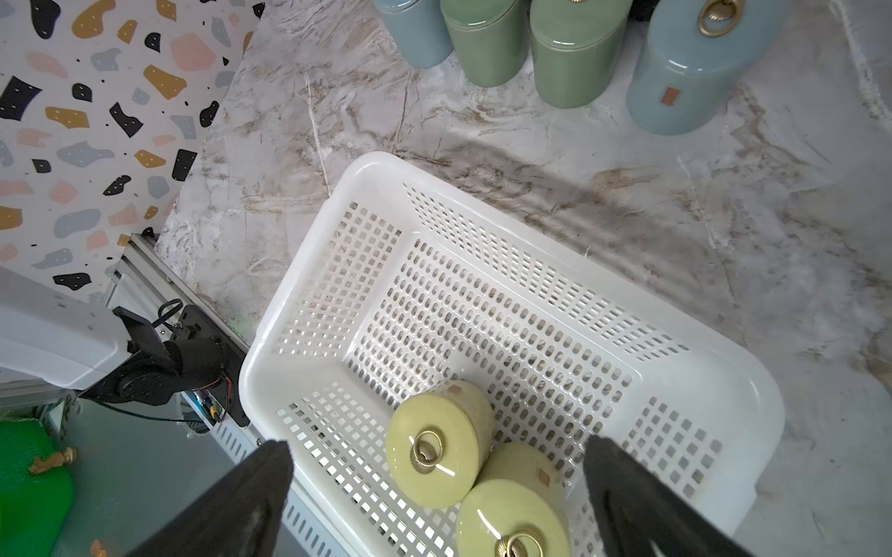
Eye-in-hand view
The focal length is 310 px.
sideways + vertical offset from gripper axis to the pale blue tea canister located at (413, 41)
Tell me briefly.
It needs 33 mm left and 154 mm up.
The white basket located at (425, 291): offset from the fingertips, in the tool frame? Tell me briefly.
Move 18 mm left, 85 mm down and 249 mm forward.
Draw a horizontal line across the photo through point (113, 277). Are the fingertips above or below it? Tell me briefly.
The fingertips appear below point (113, 277) in the photo.
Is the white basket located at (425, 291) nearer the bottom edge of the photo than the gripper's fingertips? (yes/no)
No.
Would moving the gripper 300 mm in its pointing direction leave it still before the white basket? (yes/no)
no
